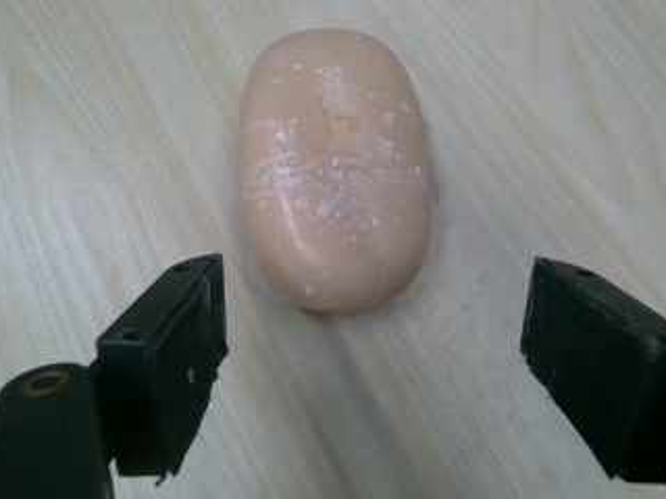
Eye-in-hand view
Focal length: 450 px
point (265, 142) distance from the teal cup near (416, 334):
Teal cup not found
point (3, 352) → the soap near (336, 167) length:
11.7 cm
